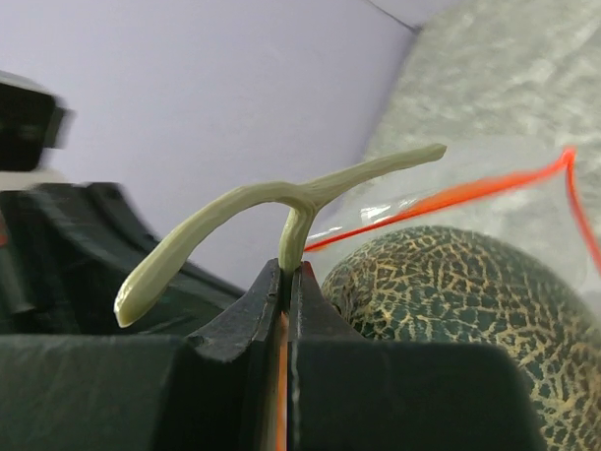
Work out how far point (513, 127) is from the camera's viewpoint. -> approximately 0.396 m
Point (171, 296): less than 0.2 m from camera? Reply YES or NO. -> YES
What's the depth to point (319, 8)? -> approximately 0.666 m
In the actual world, point (39, 173) is how far from point (319, 8)? -> approximately 0.610 m
camera to point (450, 75) longer than camera to point (187, 185)? Reply YES or NO. -> NO
how much farther is point (121, 27) compared to point (39, 173) -> approximately 0.397 m
I need the actual distance from point (187, 185) to point (450, 75), not the on-screen one. -> approximately 0.451 m
